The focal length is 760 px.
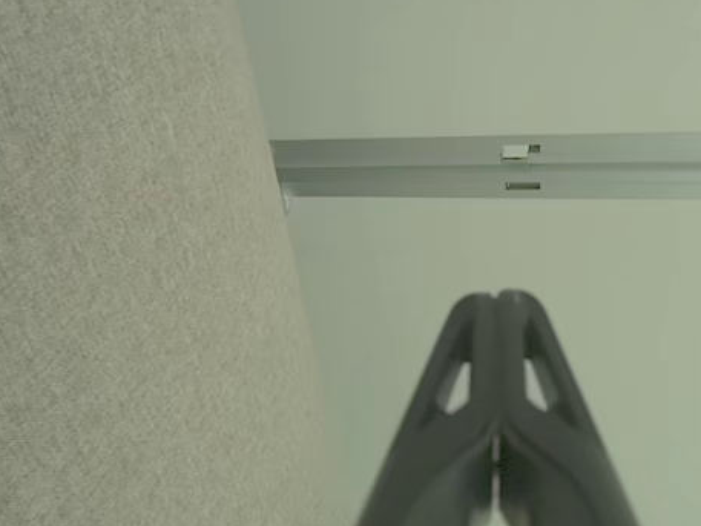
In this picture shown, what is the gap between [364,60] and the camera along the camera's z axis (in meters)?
0.667

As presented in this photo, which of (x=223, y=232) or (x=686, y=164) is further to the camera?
(x=686, y=164)

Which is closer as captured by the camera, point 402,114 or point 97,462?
point 97,462

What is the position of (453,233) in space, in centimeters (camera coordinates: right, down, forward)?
(10.3, -2.7, 74.2)

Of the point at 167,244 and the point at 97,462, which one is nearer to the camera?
the point at 97,462

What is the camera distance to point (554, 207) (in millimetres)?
696

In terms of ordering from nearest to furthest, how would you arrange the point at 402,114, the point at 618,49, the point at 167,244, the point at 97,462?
the point at 97,462
the point at 167,244
the point at 618,49
the point at 402,114

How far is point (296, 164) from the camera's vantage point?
2.439ft

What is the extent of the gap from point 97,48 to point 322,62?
0.447 m

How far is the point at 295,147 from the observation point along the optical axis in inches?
28.81

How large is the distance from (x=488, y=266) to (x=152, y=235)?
1.687 feet

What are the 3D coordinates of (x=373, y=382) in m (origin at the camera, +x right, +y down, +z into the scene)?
(0.030, 0.139, 0.868)

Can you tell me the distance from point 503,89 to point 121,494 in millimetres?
489

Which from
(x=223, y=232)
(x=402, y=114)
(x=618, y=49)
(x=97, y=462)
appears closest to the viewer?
(x=97, y=462)

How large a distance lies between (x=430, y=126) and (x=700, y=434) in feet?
1.501

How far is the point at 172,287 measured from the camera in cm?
29.2

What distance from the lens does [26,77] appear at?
21.9 cm

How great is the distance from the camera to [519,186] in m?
0.695

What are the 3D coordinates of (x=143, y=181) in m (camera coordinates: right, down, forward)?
(-0.069, -0.027, 0.275)

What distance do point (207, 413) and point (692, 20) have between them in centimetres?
47.4

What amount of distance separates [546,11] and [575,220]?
0.200 metres

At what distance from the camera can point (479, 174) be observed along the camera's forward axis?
2.289ft

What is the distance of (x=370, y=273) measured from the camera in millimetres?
795
